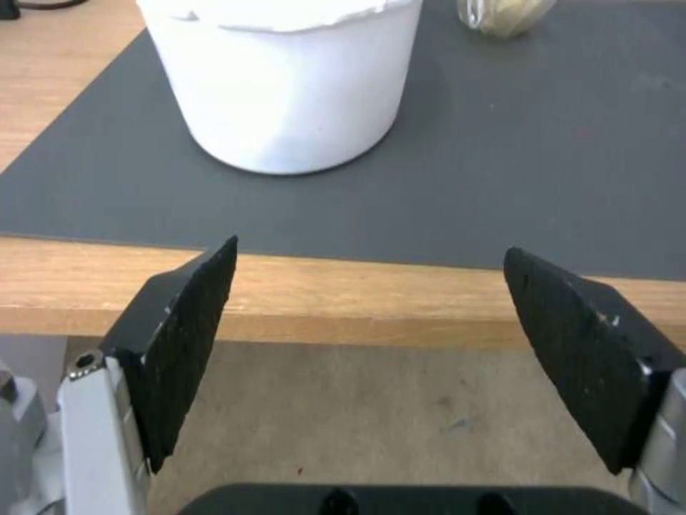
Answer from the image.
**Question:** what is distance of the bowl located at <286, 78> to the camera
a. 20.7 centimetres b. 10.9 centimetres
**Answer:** a

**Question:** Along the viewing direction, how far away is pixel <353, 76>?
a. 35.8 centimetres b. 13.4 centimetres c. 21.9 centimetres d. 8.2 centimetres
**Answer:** c

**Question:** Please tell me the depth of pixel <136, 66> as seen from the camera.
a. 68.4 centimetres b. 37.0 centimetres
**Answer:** b

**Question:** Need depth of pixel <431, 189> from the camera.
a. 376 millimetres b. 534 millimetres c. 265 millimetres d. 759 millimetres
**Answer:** c

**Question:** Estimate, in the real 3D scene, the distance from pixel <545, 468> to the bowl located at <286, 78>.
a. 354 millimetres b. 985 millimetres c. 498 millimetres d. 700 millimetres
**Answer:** b

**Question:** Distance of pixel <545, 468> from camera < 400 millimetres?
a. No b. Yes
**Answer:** a

